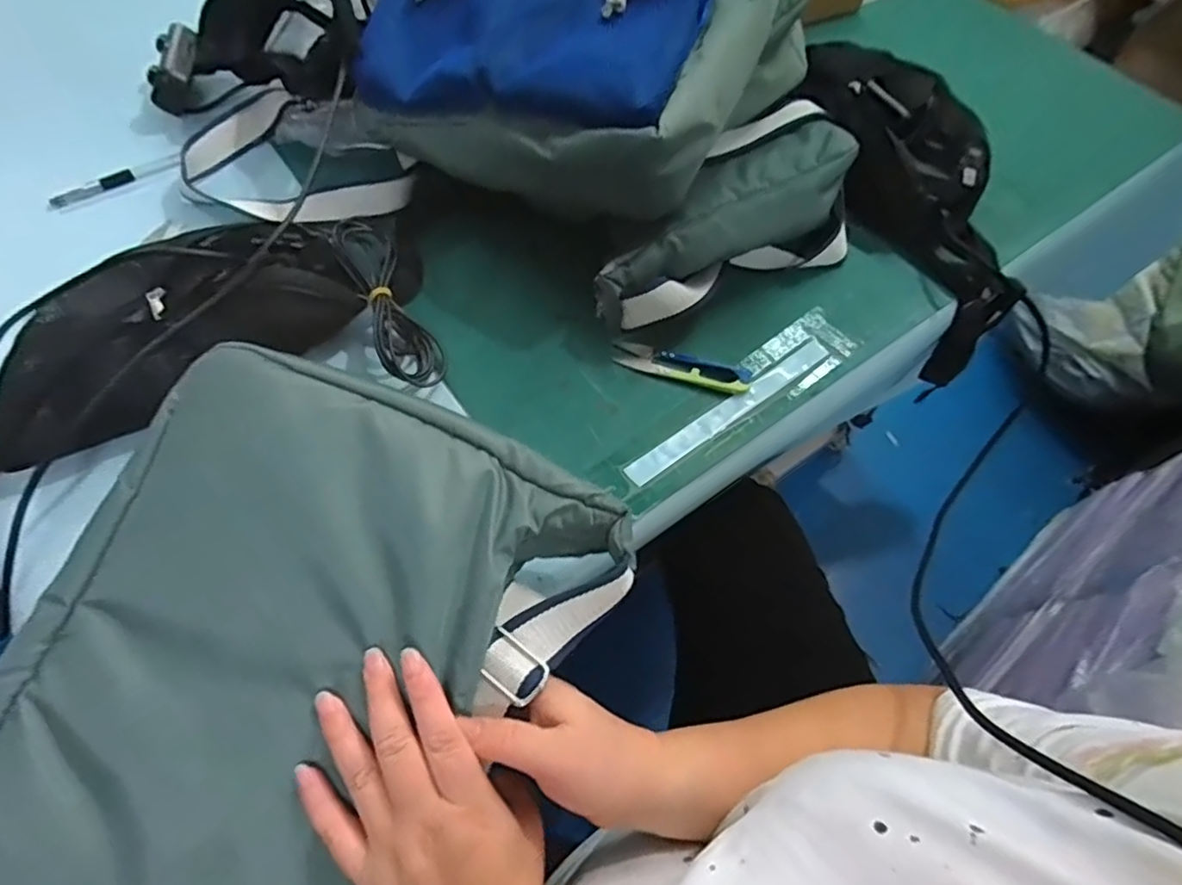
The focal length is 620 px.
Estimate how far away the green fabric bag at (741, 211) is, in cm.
55.5
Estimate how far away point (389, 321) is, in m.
0.50
